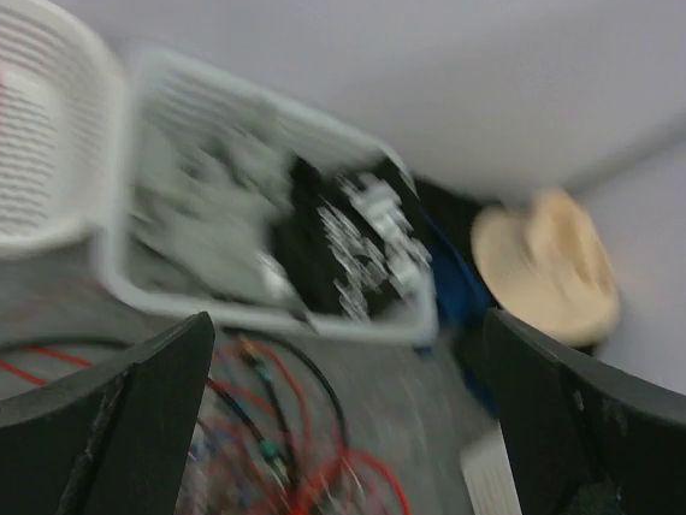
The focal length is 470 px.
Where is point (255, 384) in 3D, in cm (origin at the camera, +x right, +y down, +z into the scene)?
(-9.0, 13.1, 48.5)

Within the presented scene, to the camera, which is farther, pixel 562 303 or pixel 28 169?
pixel 562 303

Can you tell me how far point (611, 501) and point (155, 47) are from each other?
19.58 inches

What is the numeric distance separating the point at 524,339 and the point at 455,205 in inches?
27.05

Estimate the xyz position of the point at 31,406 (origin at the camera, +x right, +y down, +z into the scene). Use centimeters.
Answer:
(-5.2, 2.5, 7.8)

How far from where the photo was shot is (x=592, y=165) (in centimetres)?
79.8

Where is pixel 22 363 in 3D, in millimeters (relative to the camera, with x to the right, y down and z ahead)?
(-253, 84, 373)

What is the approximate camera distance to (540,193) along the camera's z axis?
0.866 metres

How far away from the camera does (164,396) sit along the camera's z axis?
11.0cm

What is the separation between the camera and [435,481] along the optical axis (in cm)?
57.8

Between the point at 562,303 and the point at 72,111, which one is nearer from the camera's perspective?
the point at 72,111

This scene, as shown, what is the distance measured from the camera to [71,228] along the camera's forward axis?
1.153 feet

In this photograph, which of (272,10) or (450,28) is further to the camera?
(450,28)

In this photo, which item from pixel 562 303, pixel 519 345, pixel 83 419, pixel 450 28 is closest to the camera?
pixel 83 419

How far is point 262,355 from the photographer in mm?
504

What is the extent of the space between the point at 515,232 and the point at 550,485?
0.662 m

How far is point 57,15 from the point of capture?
0.421 meters

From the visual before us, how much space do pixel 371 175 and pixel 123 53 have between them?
0.291 metres

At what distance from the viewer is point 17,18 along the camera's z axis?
1.373ft

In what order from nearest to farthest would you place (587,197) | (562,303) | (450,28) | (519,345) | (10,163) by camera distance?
(519,345) → (10,163) → (450,28) → (562,303) → (587,197)

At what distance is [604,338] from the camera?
30.99 inches

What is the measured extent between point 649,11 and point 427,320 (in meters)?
0.426

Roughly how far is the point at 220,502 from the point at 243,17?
45.2 cm
